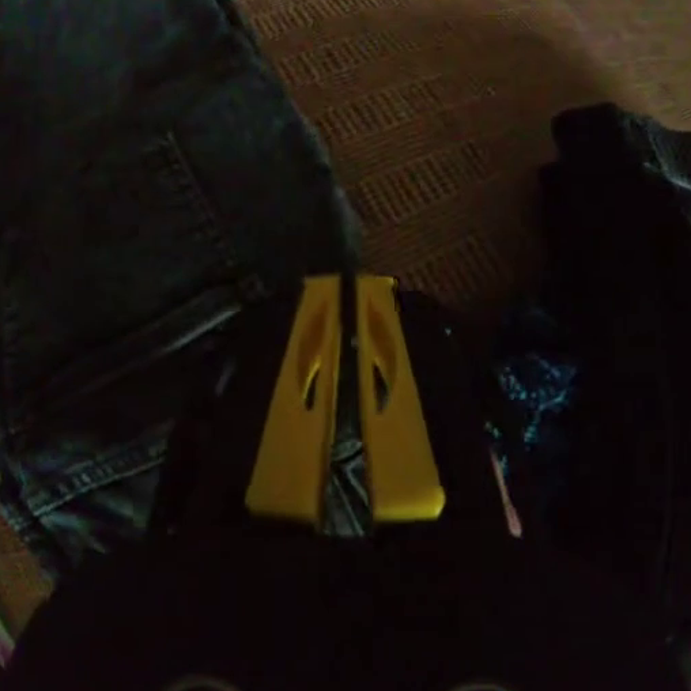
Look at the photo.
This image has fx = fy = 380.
the surface at column 463, row 253 depth from viewpoint (inches): 10.7
distance the surface at column 445, row 199 to the surface at column 83, row 219 (inches): 11.3
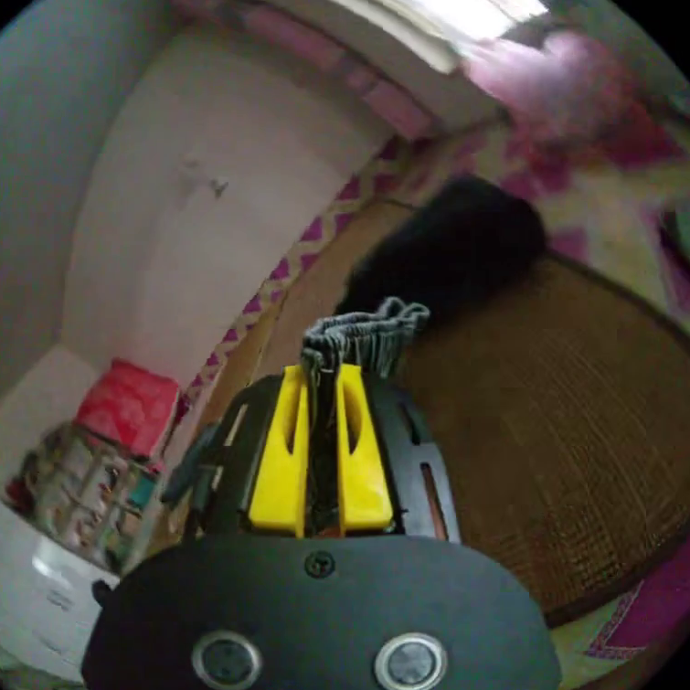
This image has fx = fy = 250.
the surface at column 196, row 372 depth from viewpoint (inches): 101.2
distance the surface at column 486, row 451 to the surface at column 142, row 475 (inches): 129.8
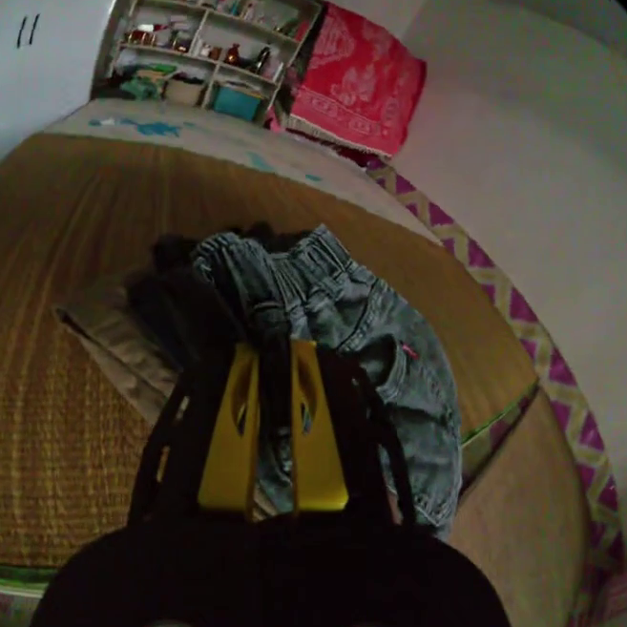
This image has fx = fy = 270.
the surface at column 464, row 219 depth from viewpoint (inches): 65.9
distance the surface at column 468, row 428 to the surface at column 500, row 301 (inches): 53.8
